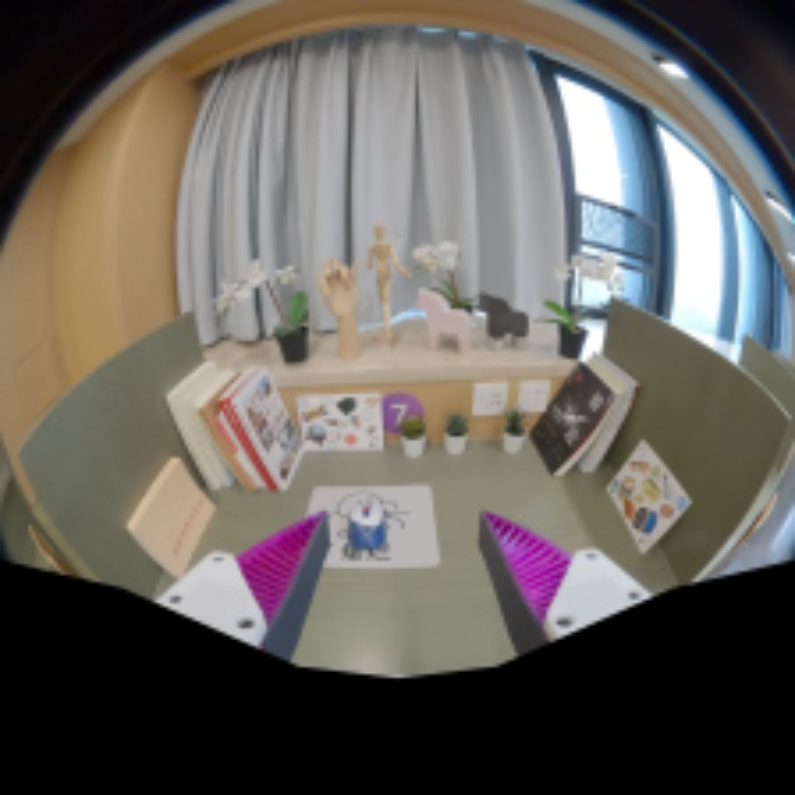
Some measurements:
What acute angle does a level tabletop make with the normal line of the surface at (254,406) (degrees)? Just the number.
14

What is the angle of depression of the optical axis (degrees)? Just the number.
29

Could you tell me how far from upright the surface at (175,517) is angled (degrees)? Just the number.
11

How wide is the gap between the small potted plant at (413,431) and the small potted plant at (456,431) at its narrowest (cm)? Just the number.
5.4

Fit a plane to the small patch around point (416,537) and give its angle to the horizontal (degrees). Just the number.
0

